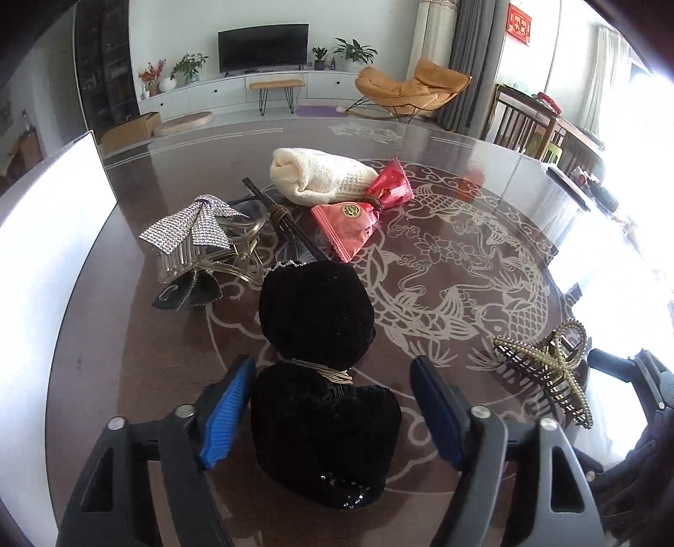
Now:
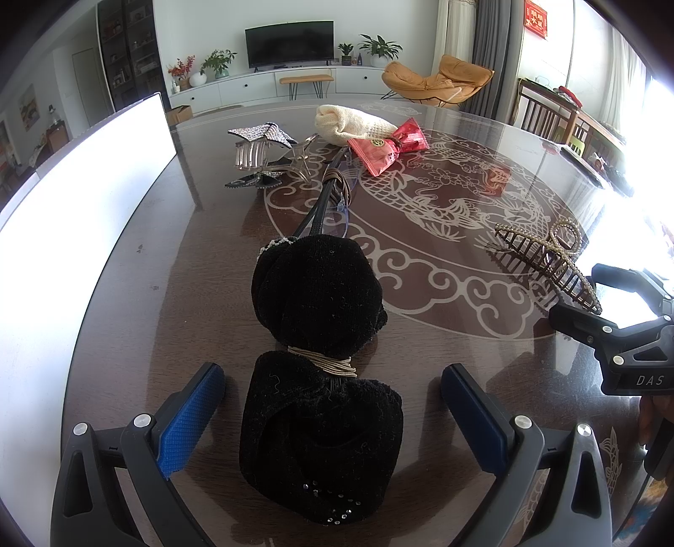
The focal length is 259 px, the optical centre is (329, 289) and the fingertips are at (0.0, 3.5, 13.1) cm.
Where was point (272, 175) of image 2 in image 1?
[213, 275]
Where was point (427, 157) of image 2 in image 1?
[412, 215]
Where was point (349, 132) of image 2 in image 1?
[314, 189]
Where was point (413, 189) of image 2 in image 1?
[396, 279]
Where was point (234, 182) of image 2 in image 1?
[163, 294]
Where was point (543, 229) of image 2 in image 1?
[542, 311]
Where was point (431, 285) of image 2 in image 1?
[411, 442]
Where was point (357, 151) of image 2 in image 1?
[324, 225]
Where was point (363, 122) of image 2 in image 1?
[332, 175]
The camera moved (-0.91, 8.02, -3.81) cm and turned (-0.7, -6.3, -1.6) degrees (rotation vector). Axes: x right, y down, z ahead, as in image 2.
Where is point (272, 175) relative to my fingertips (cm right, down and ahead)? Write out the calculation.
Match in image 1: (213, 275)
Lens distortion: too large to triangulate
Depth by eye ≈ 20.7 cm
Right of the camera ≈ -5.0 cm
Down from the camera ≈ -10.0 cm
From the fingertips = (right, down, depth) - fingertips = (-5.0, -10.0, 20.7) - (0.0, 3.5, 13.1) = (-5.0, -13.5, 7.6) cm
Would the fingertips close on that exact spot? no
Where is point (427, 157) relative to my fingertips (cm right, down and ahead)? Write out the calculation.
Match in image 1: (412, 215)
Lens distortion: too large to triangulate
Depth by eye ≈ 24.6 cm
Right of the camera ≈ 10.9 cm
Down from the camera ≈ -14.6 cm
From the fingertips = (right, down, depth) - fingertips = (10.9, -14.6, 24.6) - (0.0, 3.5, 13.1) = (10.9, -18.1, 11.5) cm
Would the fingertips close on that exact spot? no
